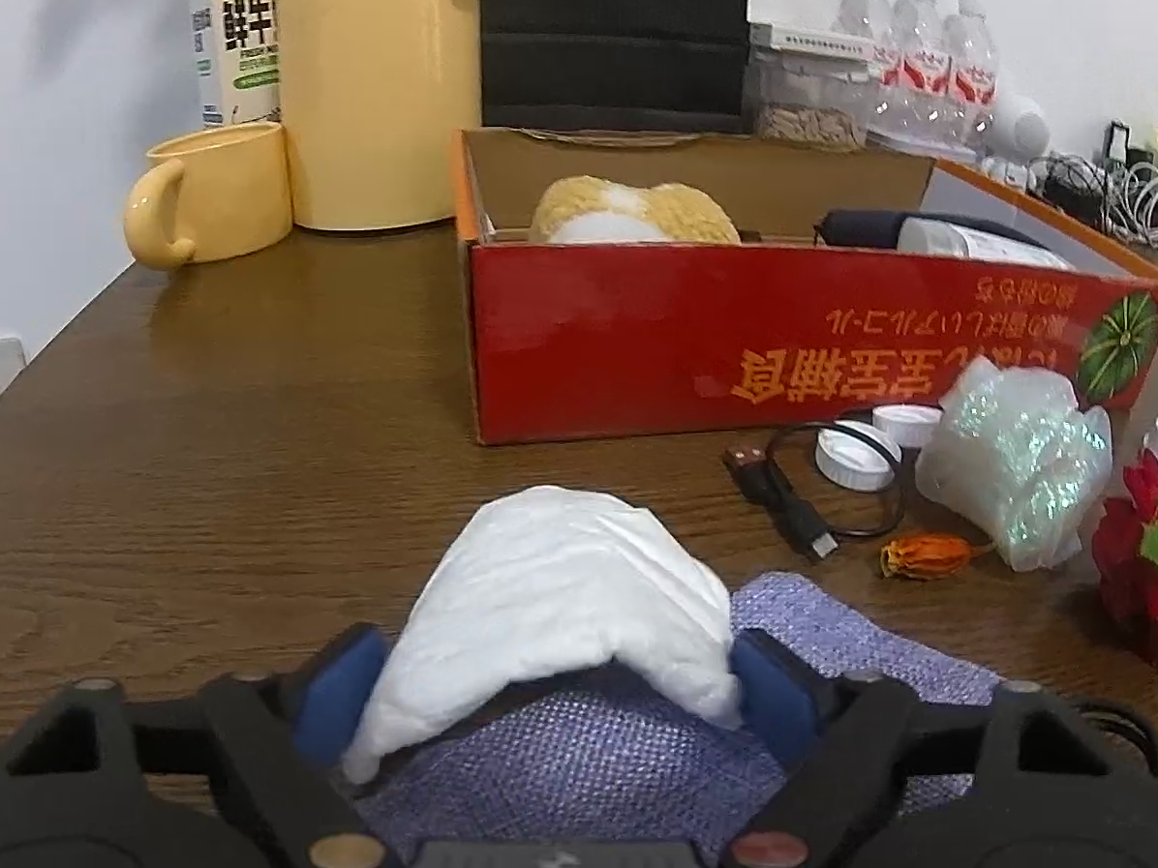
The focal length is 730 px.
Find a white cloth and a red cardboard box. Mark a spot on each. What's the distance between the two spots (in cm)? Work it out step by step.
White cloth: at (557, 580), depth ~ 14.6 cm
Red cardboard box: at (777, 326), depth ~ 22.7 cm
Difference in the image plane ~ 9.9 cm
Depth difference = 22.7 - 14.6 = 8.1 cm
Straight-line distance = sqrt(difference in the image plane**2 + depth difference**2) = sqrt(9.9**2 + 8.1**2) = 12.8 cm
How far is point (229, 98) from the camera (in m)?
0.445
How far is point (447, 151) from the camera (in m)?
0.433
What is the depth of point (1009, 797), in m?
0.059
